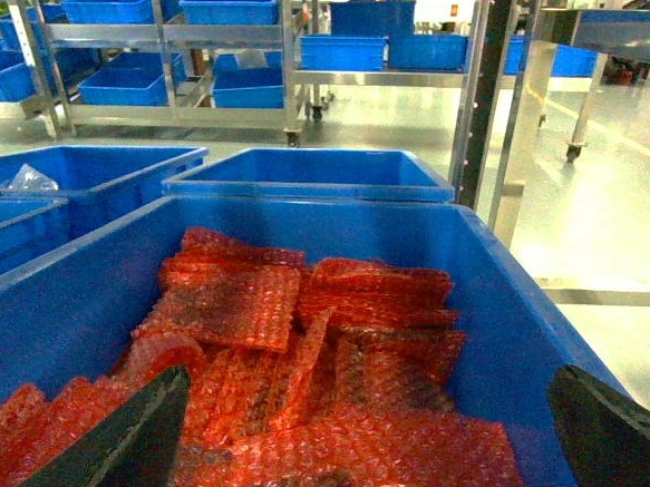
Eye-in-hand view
1. Give the along-axis distance from the fingertip plane to the wrap crate at (x=297, y=380). Answer in m. Return JSON.
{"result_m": 0.160}
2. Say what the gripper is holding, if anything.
nothing
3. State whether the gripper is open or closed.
open
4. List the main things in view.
red bubble wrap, blue bins, metal shelves, gripper fingers
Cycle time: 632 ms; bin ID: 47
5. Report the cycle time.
632 ms
